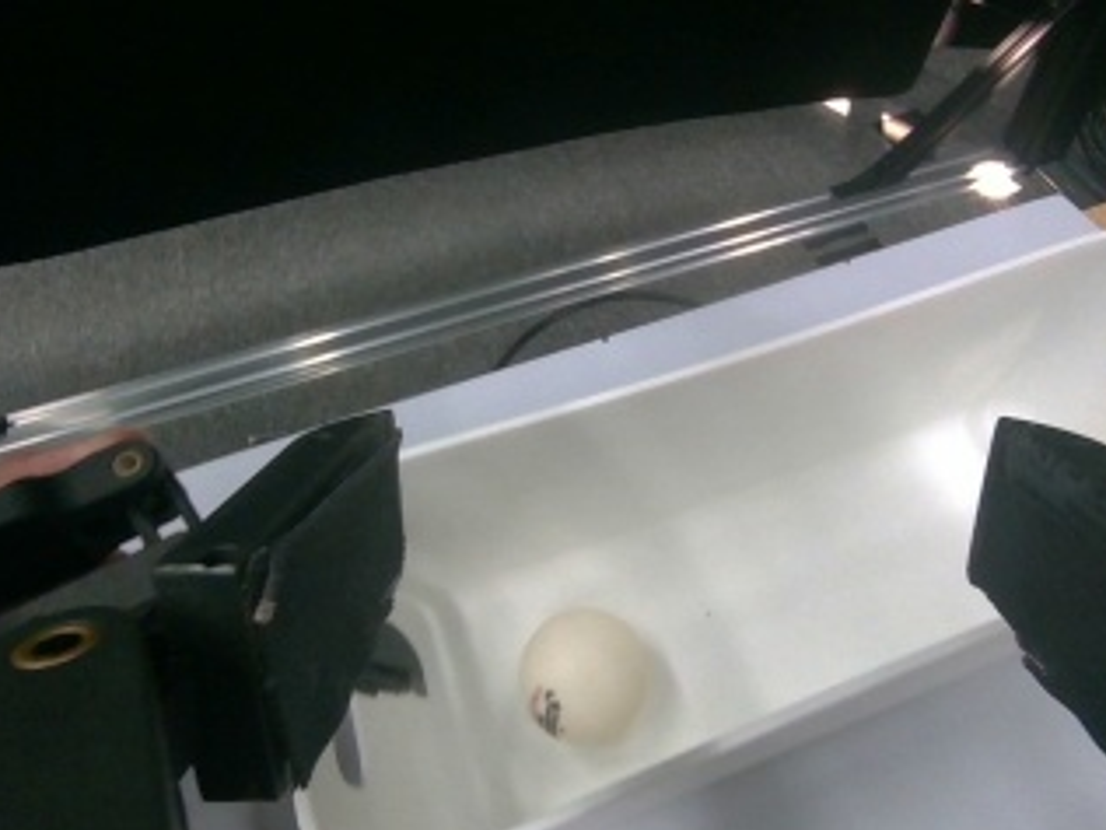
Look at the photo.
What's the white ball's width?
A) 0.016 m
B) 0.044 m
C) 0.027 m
B
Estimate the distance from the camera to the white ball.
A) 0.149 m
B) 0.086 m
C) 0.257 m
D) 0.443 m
C
